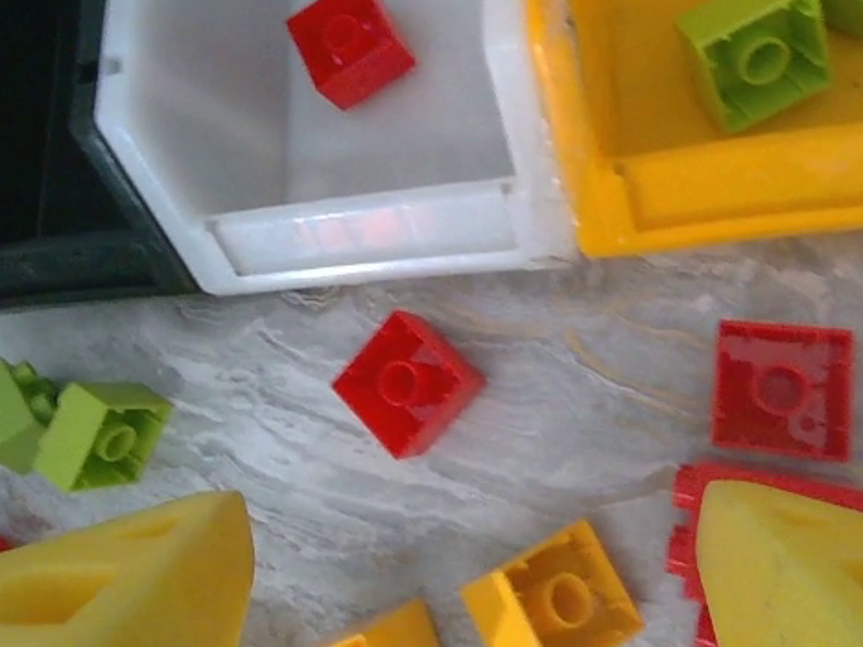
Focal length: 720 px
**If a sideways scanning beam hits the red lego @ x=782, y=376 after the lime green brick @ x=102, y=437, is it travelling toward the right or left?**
Right

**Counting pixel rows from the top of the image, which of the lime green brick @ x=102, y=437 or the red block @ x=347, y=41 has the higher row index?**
The lime green brick

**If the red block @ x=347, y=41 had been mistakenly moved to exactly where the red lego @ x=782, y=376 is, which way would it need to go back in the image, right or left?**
Left

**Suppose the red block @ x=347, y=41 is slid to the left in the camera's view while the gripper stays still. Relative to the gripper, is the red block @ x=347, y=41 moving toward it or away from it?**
Away from it

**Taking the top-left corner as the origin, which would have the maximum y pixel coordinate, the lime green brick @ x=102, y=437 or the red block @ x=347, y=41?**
The lime green brick

